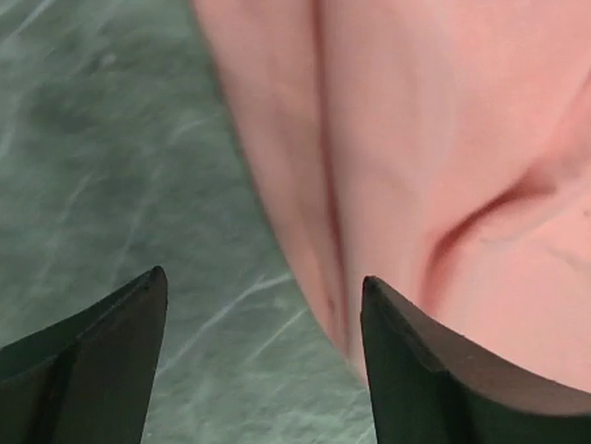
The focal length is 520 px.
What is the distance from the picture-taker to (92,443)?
3.69 inches

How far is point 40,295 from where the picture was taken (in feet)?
0.575

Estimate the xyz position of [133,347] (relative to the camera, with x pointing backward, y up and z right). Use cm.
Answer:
(-11.8, -2.9, -3.7)

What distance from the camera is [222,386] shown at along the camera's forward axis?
23.0 centimetres

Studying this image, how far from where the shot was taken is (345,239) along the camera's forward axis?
0.732 ft

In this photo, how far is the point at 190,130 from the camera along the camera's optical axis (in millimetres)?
176

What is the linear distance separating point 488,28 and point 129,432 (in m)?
0.201

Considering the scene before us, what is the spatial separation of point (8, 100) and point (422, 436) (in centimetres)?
14.0

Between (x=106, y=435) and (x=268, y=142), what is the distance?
0.118 metres

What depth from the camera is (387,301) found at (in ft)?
0.399

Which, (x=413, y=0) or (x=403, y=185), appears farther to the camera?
(x=403, y=185)

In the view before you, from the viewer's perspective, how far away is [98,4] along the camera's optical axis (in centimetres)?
14.8

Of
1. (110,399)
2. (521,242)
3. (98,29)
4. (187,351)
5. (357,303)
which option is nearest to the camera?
(110,399)

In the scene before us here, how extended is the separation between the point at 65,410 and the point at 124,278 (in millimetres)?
108

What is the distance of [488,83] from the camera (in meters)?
0.229

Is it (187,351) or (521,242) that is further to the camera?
(521,242)

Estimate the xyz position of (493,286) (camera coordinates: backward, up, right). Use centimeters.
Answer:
(-28.9, -3.6, 10.9)

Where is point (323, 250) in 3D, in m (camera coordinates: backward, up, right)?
(-0.224, -0.012, 0.012)

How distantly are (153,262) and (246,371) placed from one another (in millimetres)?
74

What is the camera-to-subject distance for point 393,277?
0.811ft

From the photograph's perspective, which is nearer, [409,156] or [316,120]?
[316,120]

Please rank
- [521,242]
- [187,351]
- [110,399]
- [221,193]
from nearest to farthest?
1. [110,399]
2. [221,193]
3. [187,351]
4. [521,242]

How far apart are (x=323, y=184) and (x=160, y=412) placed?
0.119 m
